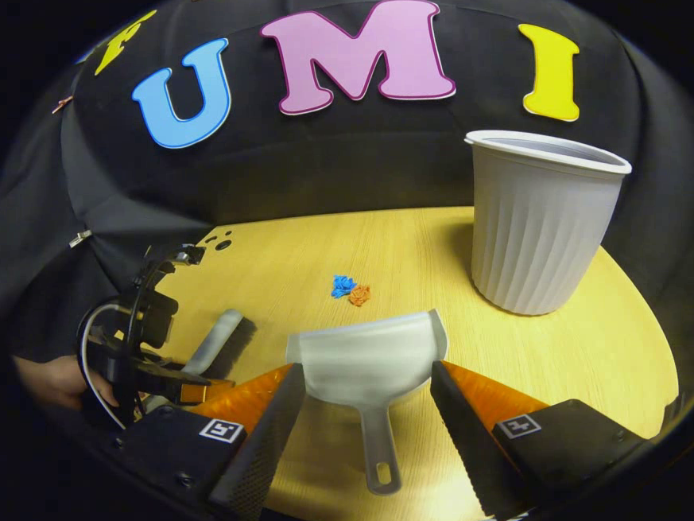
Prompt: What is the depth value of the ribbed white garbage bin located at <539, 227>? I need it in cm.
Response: Around 21.5 cm.

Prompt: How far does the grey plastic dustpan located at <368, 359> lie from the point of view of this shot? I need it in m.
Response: Around 0.305 m.

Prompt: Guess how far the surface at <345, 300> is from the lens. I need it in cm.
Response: Around 41.5 cm.

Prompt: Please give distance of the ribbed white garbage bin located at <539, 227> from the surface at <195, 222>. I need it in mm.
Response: Around 855 mm.

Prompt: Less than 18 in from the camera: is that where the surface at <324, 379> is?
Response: Yes.

